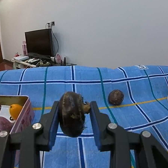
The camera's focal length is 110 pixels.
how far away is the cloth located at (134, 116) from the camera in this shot 21.9cm
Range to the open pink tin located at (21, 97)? 23.6cm
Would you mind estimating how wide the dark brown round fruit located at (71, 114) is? 2.4cm
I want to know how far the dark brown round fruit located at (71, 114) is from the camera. 9.4cm
